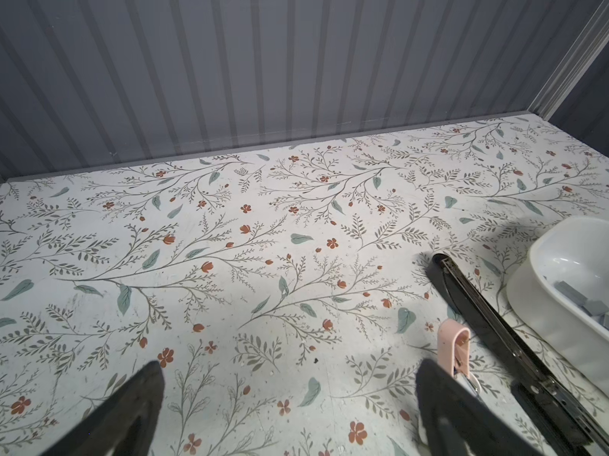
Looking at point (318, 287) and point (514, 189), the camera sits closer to point (318, 287).
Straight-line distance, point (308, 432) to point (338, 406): 3.5 cm.
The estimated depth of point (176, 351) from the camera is 26.2 cm.
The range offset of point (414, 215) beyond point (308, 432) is 17.9 cm.
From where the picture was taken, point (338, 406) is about 24.5 cm away.
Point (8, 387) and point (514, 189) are 71.6 cm apart.
